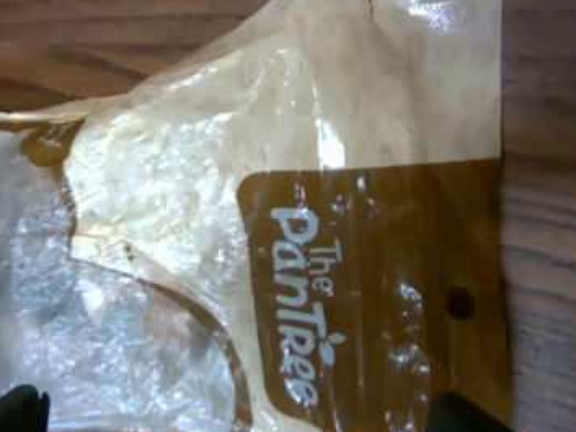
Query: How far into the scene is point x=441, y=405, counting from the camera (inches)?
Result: 3.6 inches
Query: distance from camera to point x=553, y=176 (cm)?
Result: 12.5 centimetres
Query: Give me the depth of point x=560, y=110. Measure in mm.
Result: 120 millimetres
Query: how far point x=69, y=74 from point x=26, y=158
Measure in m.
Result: 0.035 metres
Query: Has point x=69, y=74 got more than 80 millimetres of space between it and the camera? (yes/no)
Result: Yes
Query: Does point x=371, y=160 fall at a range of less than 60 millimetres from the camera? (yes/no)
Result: No
